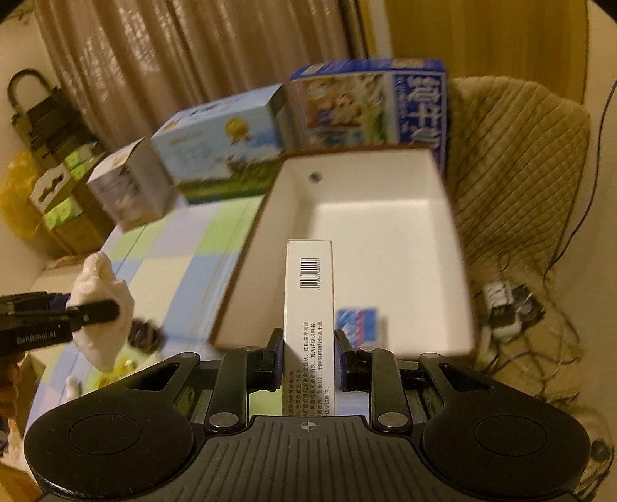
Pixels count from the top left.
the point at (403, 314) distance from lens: 14.2 in
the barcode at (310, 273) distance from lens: 5.6 in
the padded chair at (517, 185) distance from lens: 20.8 in
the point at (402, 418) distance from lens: 2.3 in
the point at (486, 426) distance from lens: 1.9 in
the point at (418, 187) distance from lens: 18.3 in
